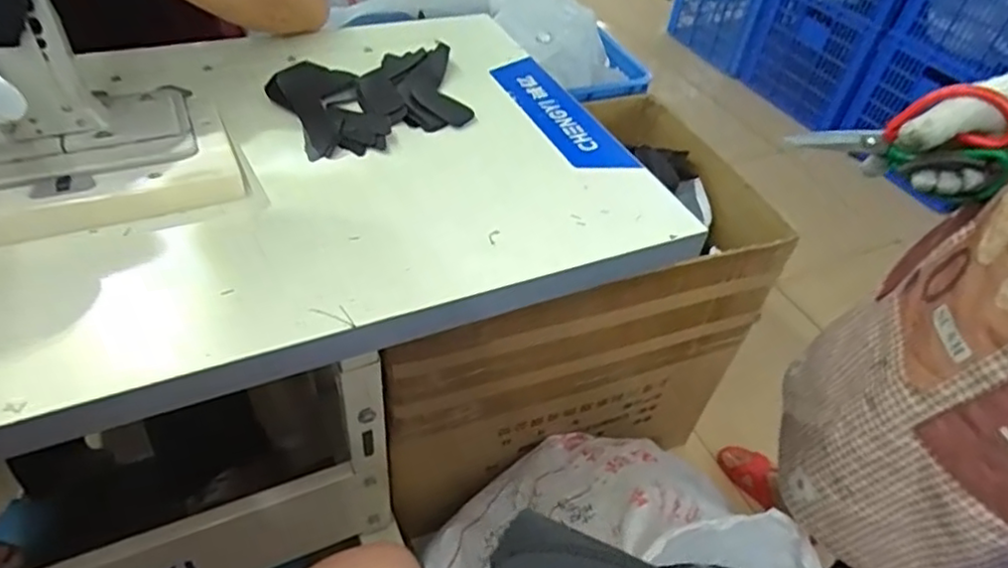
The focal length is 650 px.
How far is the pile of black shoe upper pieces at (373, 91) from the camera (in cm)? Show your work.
Opposite edges: (264, 88), (449, 63)
True span: about 22.1 cm
Span in pixels = sqrt((449 - 264)^2 + (88 - 63)^2) = 187 px
Depth = focal length * true span / span in pixels = 650 * 22.1 / 187 = 76.8 cm
